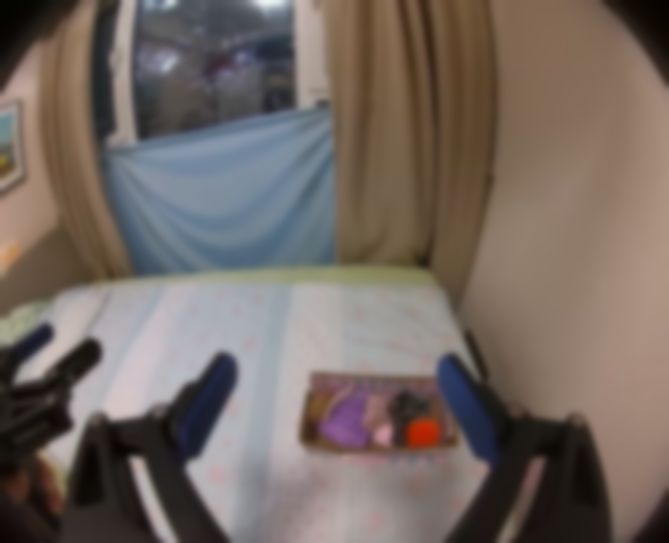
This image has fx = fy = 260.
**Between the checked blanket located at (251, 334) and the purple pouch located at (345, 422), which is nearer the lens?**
The purple pouch.

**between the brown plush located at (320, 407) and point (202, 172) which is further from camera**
Point (202, 172).

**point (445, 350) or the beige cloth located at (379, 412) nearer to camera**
The beige cloth located at (379, 412).

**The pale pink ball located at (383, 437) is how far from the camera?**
17.8 inches.

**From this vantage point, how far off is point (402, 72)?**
20.8 inches.

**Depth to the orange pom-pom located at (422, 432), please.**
16.2 inches.

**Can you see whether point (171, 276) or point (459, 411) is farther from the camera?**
Point (171, 276).

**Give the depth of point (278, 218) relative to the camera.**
43.0 inches.

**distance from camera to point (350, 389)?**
20.9 inches.

